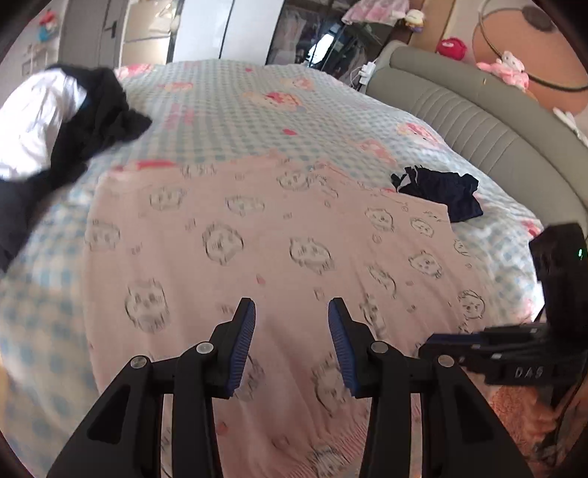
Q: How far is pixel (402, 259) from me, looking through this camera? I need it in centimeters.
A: The distance from the camera to pixel (402, 259) is 24.6cm.
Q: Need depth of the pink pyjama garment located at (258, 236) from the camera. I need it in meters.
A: The estimated depth of the pink pyjama garment located at (258, 236) from the camera is 0.207m.
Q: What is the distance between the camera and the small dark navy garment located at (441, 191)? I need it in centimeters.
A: Along the camera's viewing axis, the small dark navy garment located at (441, 191) is 40.9cm out.
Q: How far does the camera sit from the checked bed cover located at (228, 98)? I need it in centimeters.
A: The estimated depth of the checked bed cover located at (228, 98) from the camera is 55.8cm.
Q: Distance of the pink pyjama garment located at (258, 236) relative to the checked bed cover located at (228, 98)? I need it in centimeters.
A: The checked bed cover located at (228, 98) and the pink pyjama garment located at (258, 236) sit about 56.1cm from each other.
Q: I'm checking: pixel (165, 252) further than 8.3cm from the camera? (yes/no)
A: yes
